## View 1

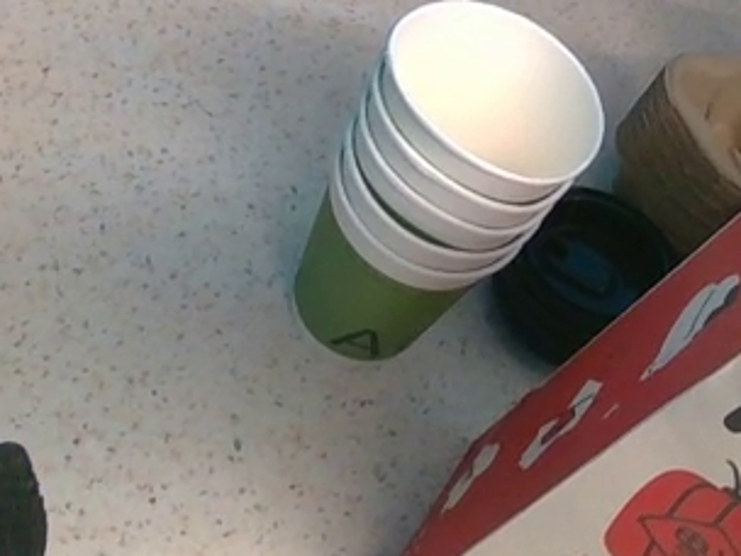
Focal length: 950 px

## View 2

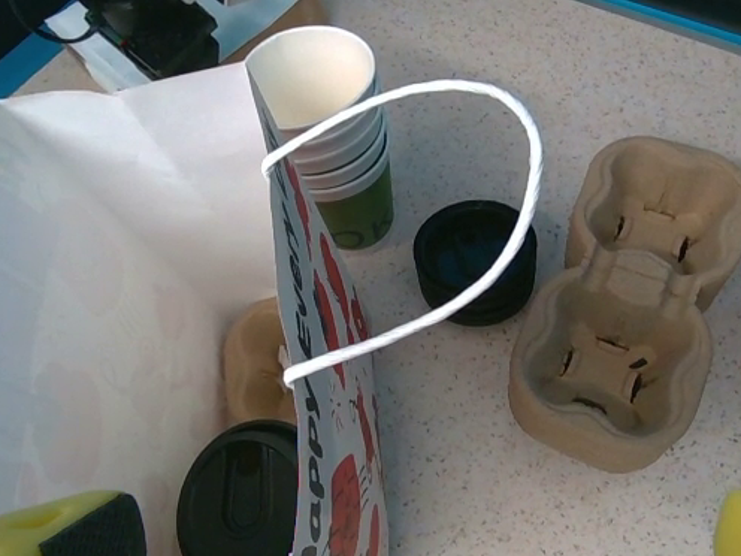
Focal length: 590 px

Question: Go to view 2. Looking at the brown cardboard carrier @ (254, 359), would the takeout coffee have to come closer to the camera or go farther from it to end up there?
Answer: farther

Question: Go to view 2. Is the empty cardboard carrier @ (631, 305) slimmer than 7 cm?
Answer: No

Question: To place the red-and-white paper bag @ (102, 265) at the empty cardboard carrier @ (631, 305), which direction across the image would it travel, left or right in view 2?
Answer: right

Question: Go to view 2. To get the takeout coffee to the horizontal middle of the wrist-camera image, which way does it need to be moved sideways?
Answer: right

